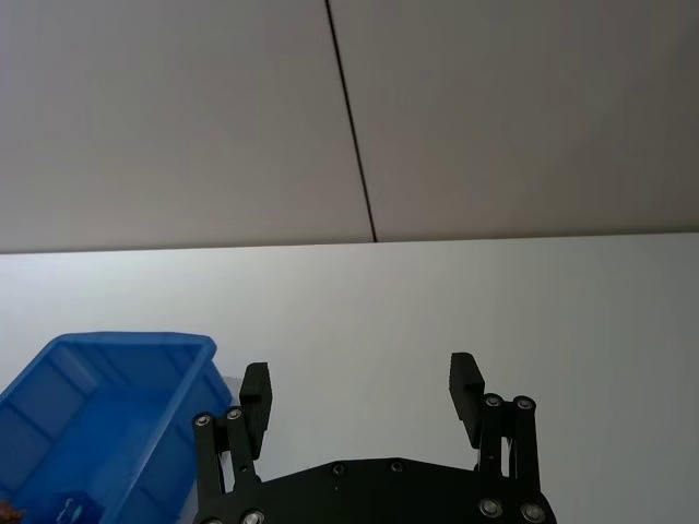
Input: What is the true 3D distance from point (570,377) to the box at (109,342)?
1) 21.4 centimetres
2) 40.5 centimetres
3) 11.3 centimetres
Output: 2
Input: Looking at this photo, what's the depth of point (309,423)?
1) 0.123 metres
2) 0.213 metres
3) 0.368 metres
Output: 3
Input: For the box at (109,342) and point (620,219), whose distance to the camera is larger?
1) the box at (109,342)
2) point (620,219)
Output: 2
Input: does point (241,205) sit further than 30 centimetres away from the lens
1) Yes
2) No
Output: 1
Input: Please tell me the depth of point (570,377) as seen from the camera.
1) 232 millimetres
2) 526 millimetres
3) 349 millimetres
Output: 3
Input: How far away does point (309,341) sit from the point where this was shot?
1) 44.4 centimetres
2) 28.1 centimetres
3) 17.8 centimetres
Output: 1
